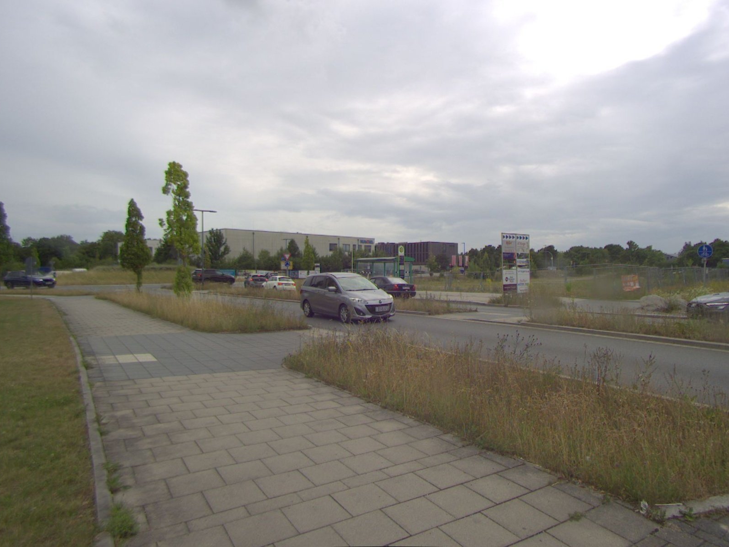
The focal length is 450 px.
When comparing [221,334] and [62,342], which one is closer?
[62,342]

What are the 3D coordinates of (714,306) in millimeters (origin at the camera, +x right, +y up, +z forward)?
(8431, -756, 10320)

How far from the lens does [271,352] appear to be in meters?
9.08

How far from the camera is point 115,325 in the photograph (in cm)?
1286

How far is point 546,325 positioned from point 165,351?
9.26 metres

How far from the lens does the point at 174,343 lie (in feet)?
32.0

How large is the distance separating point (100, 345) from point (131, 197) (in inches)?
875

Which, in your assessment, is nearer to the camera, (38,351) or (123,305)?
(38,351)

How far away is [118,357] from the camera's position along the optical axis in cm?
803

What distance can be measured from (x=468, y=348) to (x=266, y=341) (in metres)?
4.72

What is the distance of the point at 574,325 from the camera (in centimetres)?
1124

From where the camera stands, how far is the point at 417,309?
1639 centimetres

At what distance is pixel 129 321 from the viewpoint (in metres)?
14.1

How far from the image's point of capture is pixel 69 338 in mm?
9741

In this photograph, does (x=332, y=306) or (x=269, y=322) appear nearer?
(x=269, y=322)

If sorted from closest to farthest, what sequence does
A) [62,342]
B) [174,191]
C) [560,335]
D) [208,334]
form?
[62,342] → [560,335] → [208,334] → [174,191]

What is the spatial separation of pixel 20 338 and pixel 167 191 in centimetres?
1032

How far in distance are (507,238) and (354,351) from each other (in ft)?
53.8

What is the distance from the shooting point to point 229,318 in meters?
13.2

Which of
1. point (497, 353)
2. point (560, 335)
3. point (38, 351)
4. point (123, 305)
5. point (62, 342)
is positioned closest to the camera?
point (497, 353)

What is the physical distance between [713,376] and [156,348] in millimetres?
9665

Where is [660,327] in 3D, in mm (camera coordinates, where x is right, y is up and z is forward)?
(6923, -1199, 10070)

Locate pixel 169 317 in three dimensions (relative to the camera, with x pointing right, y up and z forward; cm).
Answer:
(-636, -139, 1509)
